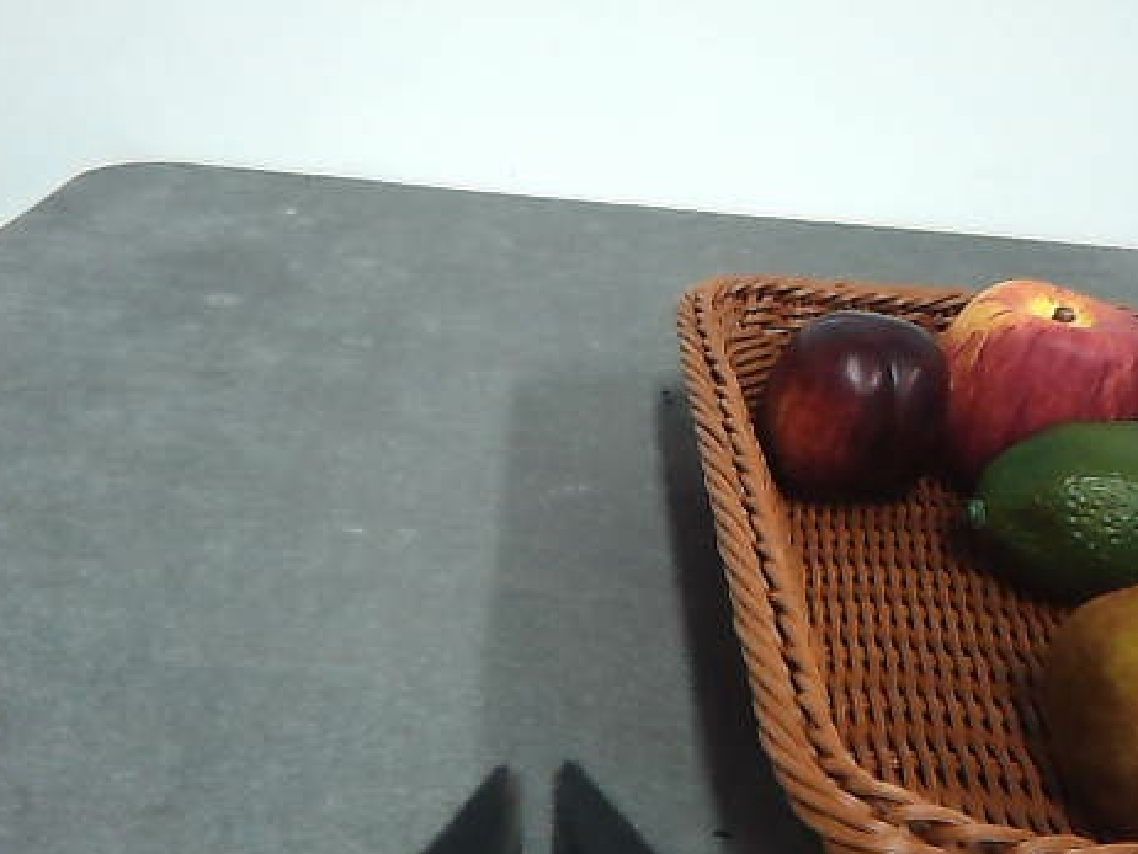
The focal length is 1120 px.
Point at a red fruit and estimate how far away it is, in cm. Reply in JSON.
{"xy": [855, 392], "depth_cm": 36.3}
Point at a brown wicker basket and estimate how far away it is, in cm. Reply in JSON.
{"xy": [890, 653], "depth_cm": 32.4}
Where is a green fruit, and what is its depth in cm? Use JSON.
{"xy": [1087, 510], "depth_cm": 32.7}
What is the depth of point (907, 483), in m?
0.389
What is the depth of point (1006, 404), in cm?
37.1
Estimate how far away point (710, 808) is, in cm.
27.9
